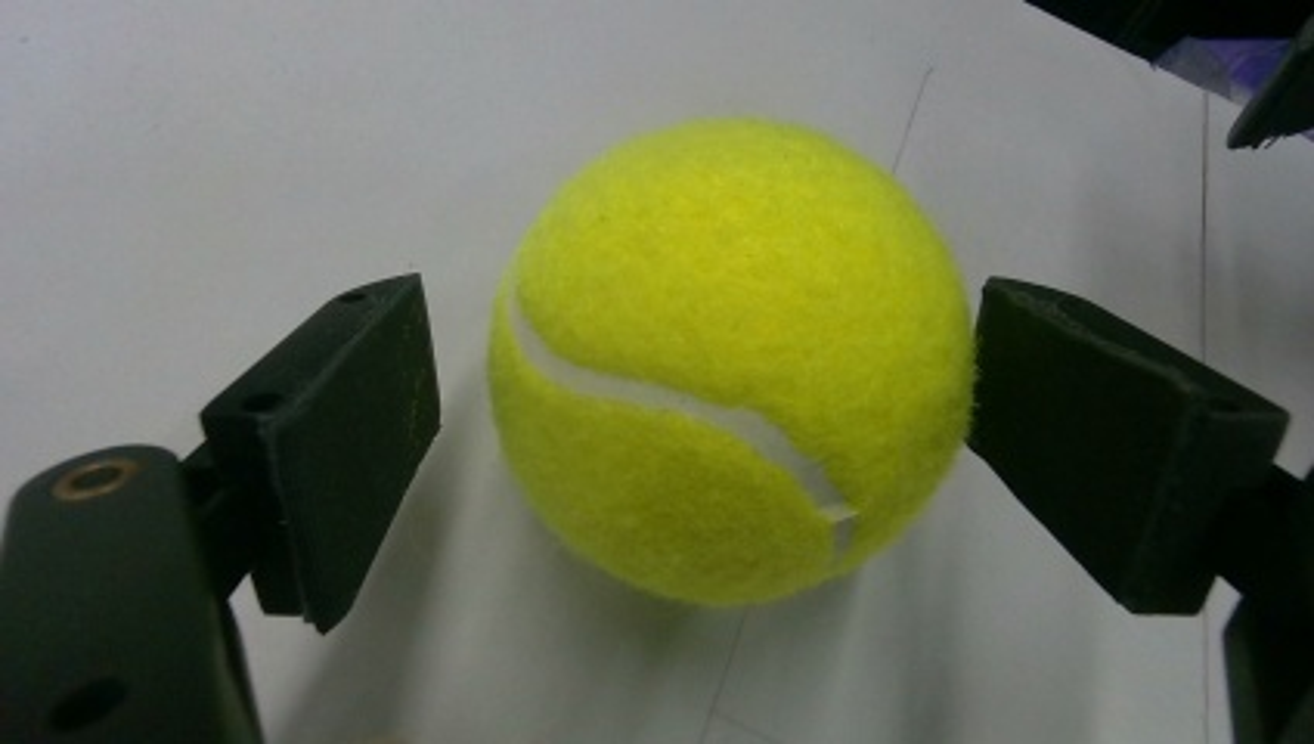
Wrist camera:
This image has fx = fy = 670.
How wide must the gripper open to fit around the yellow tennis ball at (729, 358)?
about 5.6 cm
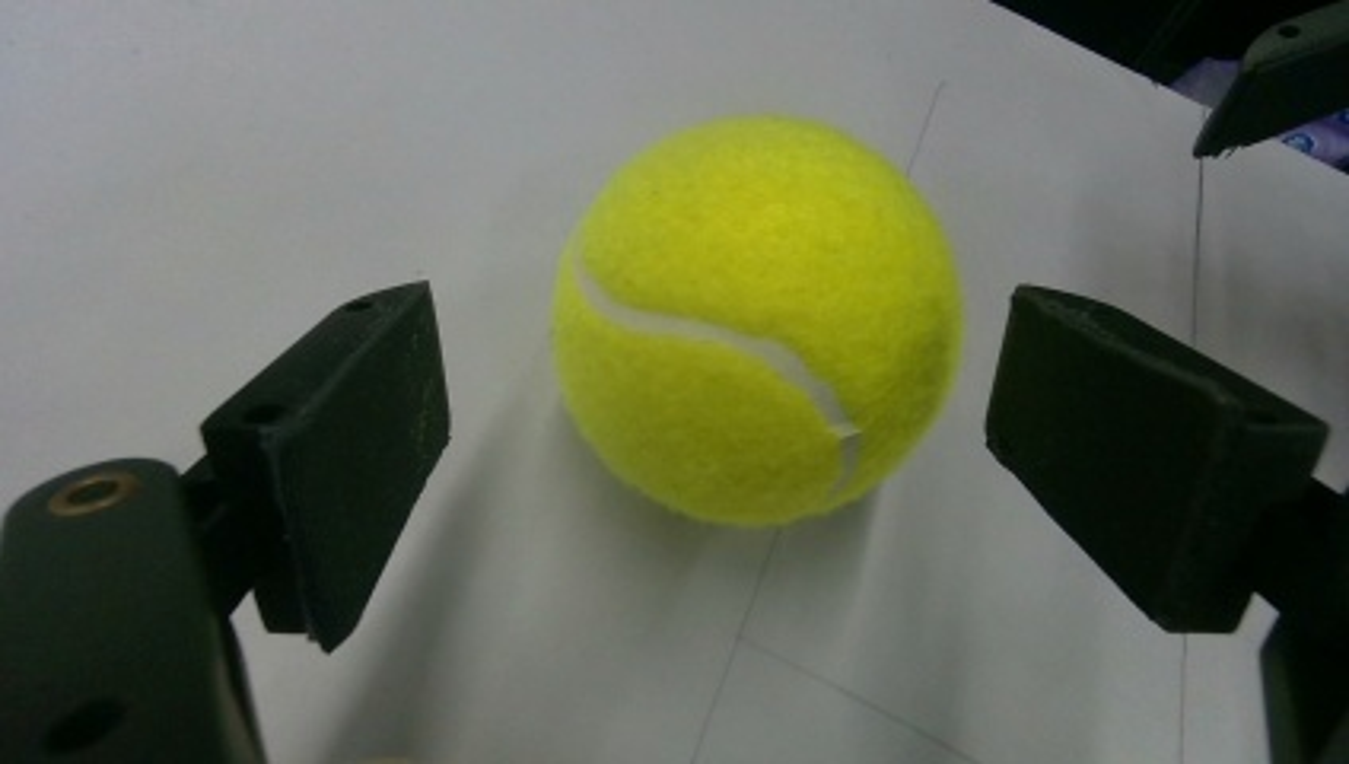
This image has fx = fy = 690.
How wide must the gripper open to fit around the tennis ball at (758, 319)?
about 5.9 cm
